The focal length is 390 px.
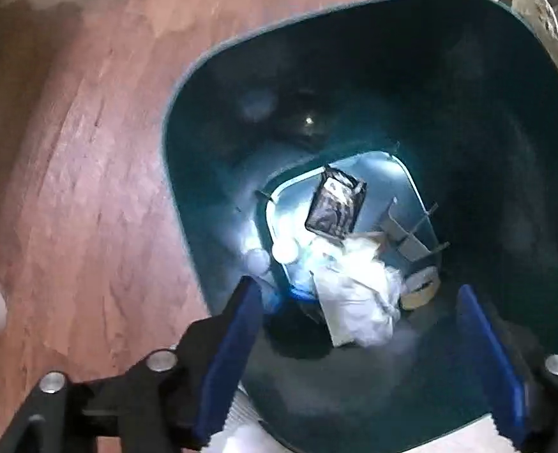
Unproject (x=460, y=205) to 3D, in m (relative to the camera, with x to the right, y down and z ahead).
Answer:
(0.181, -0.019, 0.363)

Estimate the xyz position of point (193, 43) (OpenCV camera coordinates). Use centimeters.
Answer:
(-12.7, -24.7, 49.3)

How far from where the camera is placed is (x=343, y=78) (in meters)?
0.272

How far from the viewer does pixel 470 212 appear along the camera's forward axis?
1.126ft

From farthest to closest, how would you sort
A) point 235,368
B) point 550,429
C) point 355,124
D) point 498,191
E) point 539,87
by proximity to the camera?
1. point 355,124
2. point 498,191
3. point 539,87
4. point 235,368
5. point 550,429

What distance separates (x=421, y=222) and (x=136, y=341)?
38.4 cm

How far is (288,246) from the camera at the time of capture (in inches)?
17.59

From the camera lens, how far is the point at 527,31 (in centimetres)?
17.3

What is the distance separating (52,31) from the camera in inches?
20.16

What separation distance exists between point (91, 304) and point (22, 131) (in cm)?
28.3

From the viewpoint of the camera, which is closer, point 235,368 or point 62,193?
point 235,368

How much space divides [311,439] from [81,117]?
0.505 meters

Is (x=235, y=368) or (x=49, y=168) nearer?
(x=235, y=368)

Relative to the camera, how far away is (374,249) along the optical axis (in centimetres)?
41.8

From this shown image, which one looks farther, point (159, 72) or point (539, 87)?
point (159, 72)

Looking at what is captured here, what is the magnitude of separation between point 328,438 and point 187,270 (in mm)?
324

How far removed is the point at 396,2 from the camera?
184 millimetres

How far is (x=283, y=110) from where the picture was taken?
29.7 centimetres

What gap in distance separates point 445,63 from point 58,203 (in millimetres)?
500

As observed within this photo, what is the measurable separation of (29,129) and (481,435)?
77.1 centimetres

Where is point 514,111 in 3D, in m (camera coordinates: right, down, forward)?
(0.159, -0.078, 0.225)

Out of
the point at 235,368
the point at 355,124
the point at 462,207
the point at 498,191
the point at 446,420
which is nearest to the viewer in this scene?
the point at 235,368

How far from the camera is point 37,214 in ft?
1.597
